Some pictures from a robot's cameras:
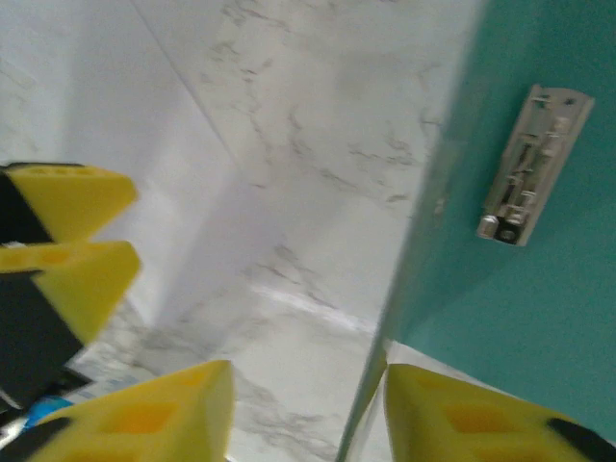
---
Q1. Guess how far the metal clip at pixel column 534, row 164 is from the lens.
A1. 23.9cm

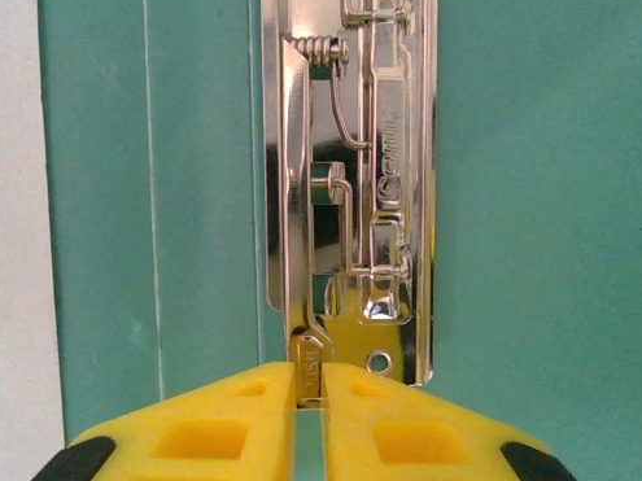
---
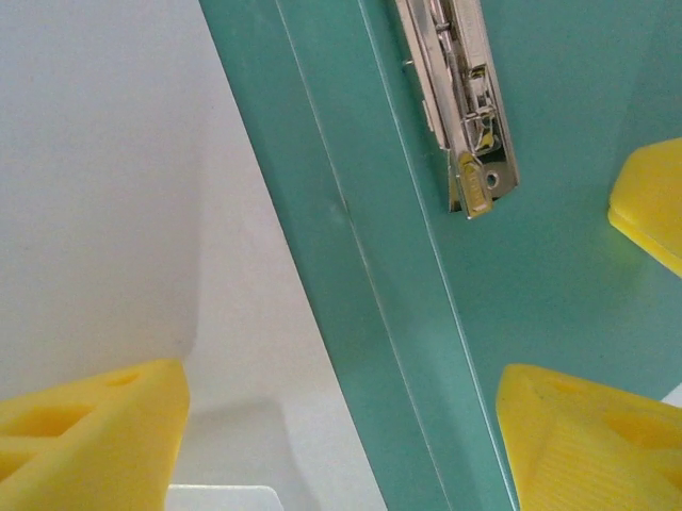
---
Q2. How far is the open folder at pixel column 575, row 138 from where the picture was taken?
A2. 13.8cm

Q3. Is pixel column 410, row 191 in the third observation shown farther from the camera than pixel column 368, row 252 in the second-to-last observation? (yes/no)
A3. yes

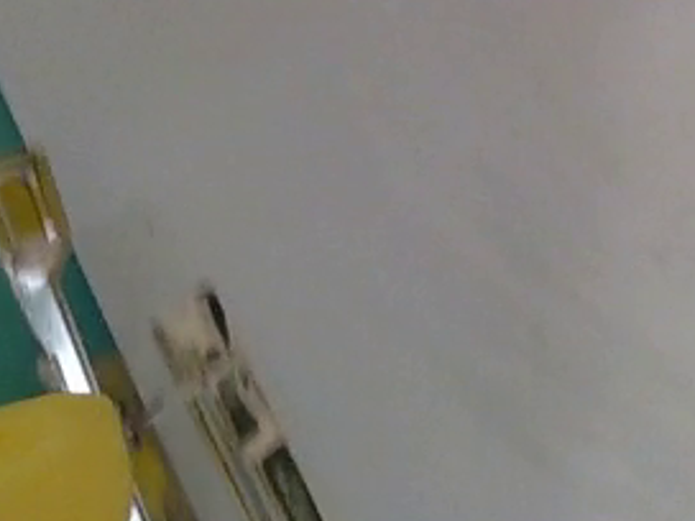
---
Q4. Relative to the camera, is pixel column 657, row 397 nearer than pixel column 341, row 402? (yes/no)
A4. no

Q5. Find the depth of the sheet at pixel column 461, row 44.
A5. 18.1cm

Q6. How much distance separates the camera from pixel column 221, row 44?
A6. 16.0cm

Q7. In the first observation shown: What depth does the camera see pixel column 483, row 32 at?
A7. 23.7cm

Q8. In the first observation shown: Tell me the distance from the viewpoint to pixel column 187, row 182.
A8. 35.6cm

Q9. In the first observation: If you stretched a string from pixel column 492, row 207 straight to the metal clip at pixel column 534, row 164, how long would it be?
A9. 3.6cm

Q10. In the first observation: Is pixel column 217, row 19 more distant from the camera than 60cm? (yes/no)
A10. no

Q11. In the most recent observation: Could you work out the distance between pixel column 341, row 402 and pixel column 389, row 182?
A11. 3.8cm

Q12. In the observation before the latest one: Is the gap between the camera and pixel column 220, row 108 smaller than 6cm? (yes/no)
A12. no

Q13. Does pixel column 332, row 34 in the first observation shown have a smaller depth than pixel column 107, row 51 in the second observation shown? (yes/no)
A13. no

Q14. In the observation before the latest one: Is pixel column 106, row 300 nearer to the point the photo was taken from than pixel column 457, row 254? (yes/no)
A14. yes

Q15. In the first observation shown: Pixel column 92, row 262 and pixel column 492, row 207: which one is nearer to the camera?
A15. pixel column 92, row 262

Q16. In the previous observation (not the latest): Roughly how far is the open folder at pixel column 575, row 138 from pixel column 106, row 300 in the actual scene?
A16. 14.6cm

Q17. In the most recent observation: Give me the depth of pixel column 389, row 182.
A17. 17.5cm

